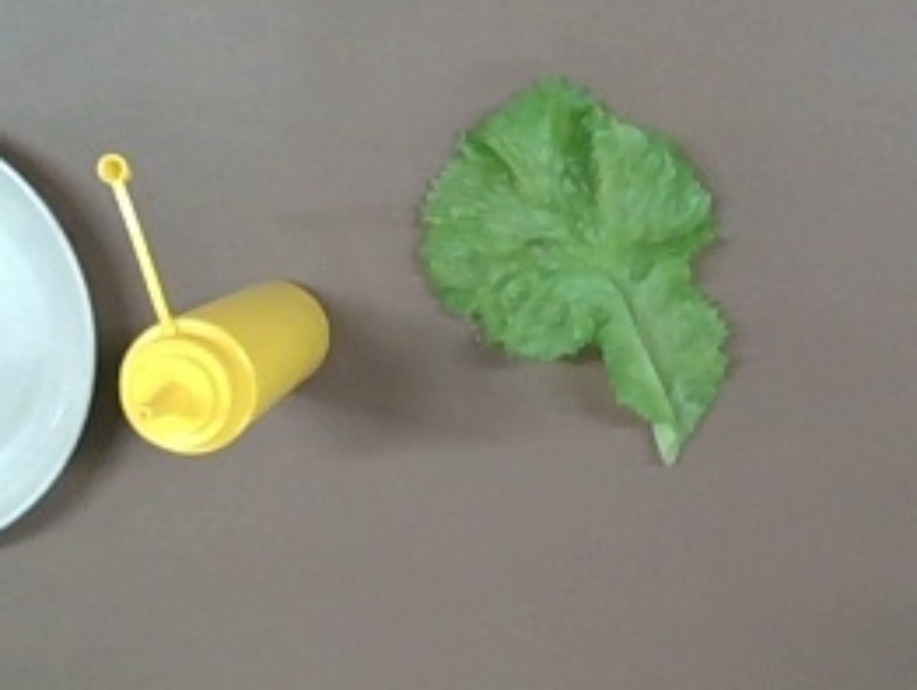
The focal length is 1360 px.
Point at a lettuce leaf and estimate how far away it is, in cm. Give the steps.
Position in the image: (565, 222)
Edges: (455, 154), (726, 341)
Span in pixels = sqrt((726 - 455)^2 + (341 - 154)^2) = 329 px
Real span: about 14.1 cm
Distance from the camera = focal length * real span / span in pixels = 1360 * 14.1 / 329 = 58.3 cm
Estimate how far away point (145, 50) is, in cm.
58.1
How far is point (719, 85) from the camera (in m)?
0.580
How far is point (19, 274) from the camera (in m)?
0.593
